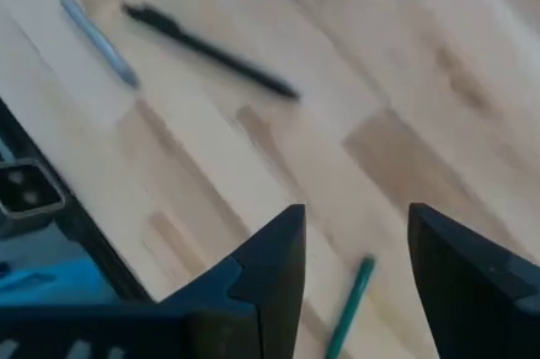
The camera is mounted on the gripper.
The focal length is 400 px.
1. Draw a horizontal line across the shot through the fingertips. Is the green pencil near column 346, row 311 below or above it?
below
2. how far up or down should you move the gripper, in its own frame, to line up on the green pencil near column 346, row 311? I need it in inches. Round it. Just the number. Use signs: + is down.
5
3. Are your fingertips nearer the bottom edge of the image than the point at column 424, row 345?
no
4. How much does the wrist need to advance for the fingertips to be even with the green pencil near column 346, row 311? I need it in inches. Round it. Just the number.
5
